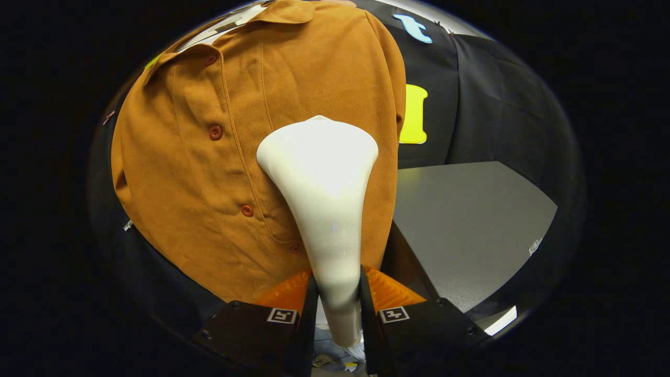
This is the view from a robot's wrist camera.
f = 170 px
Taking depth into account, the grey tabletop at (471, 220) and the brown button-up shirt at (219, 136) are 13.5 in apart.
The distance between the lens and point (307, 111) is 5.3 in.
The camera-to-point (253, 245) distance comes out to 7.3 in.
